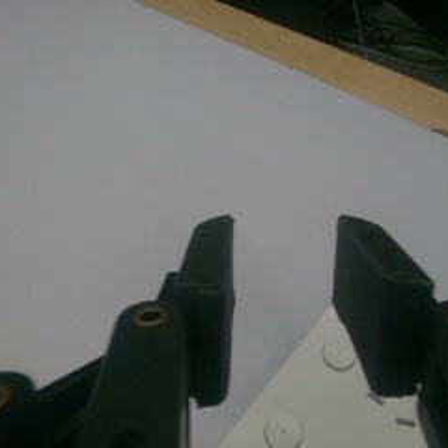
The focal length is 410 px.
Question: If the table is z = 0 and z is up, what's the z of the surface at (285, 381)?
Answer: About 0.031 m.

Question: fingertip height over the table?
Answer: About 0.111 m.

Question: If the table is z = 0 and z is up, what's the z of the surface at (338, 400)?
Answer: About 0.031 m.

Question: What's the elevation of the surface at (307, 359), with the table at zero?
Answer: About 0.031 m.

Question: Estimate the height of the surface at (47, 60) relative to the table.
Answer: About 0.000 m.

